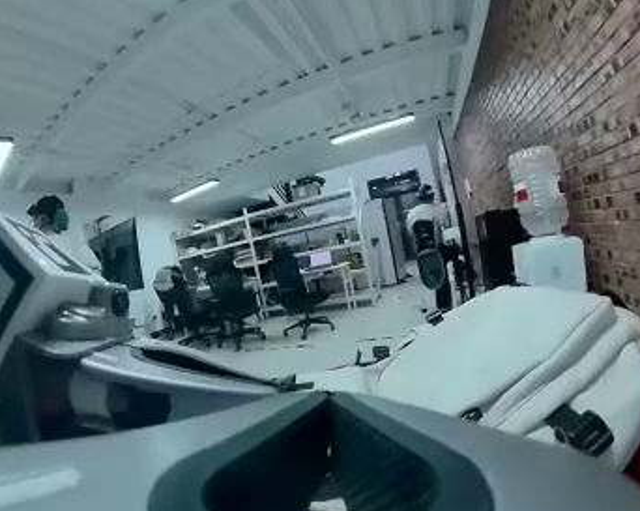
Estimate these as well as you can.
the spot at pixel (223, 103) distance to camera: 297.4 cm.
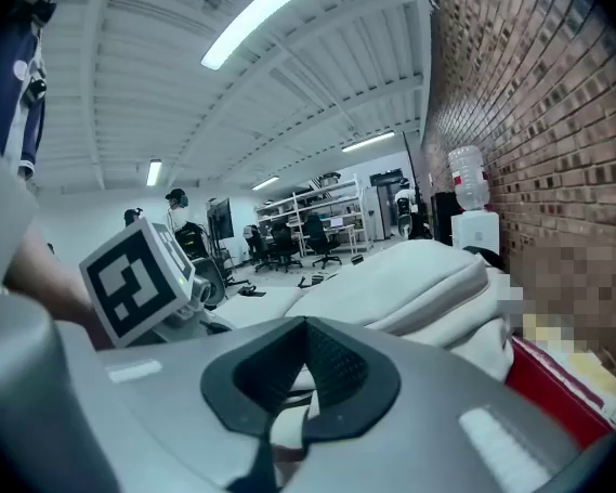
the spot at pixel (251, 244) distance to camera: 397.5 cm.
